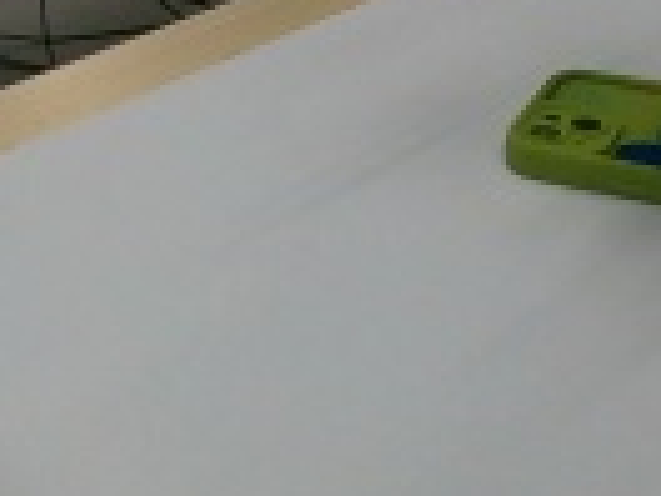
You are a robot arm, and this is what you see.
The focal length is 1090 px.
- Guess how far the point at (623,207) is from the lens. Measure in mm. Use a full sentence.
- The estimated depth of the point at (623,207) from the camera is 395 mm.
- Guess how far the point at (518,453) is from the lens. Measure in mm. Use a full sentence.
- The estimated depth of the point at (518,453) from the camera is 294 mm.
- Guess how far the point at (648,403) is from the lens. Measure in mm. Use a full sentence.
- The estimated depth of the point at (648,403) from the camera is 308 mm.
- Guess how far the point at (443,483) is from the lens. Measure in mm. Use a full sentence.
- The estimated depth of the point at (443,483) from the camera is 286 mm.
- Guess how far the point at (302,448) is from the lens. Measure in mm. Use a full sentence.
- The estimated depth of the point at (302,448) from the camera is 300 mm.
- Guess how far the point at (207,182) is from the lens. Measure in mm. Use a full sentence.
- The estimated depth of the point at (207,182) from the camera is 425 mm.
